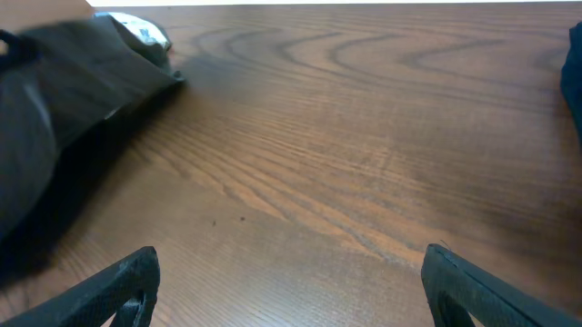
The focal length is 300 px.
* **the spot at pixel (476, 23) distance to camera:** 36.3 centimetres
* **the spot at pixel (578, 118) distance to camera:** 25.8 centimetres
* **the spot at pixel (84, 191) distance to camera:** 47.5 centimetres
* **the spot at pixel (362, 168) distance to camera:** 32.7 centimetres
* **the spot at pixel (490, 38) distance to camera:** 34.6 centimetres
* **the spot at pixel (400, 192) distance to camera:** 30.1 centimetres
